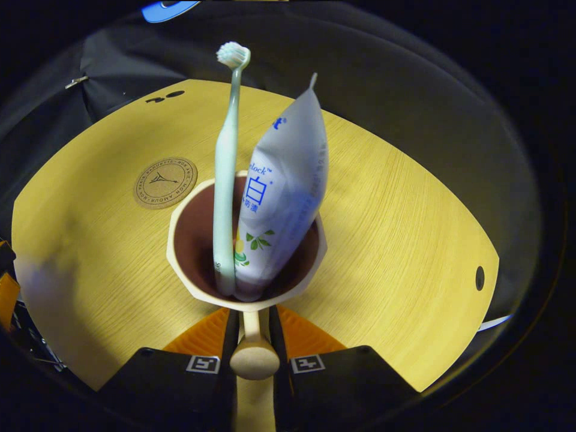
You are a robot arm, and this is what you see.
Which is farther away in this picture, the spot at [138, 298] or the round cork coaster near [165, 182]?
My answer is the round cork coaster near [165, 182].
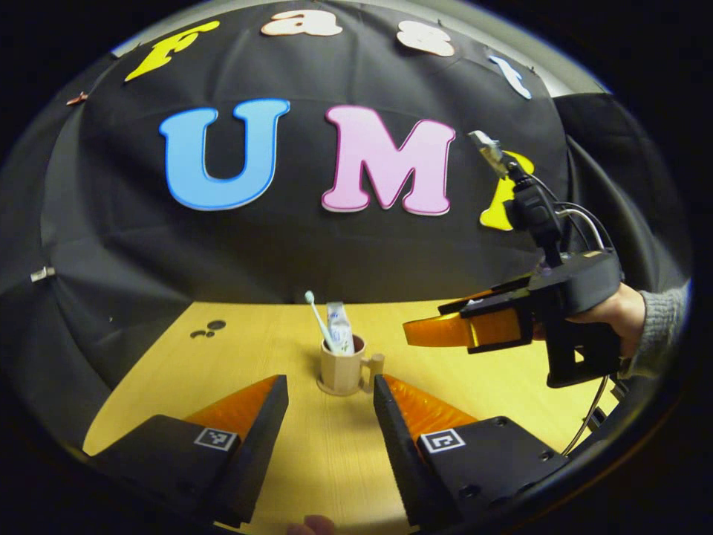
Which is farther away in this picture, the coaster near [335, 388] or the desktop near [274, 349]?
My answer is the desktop.
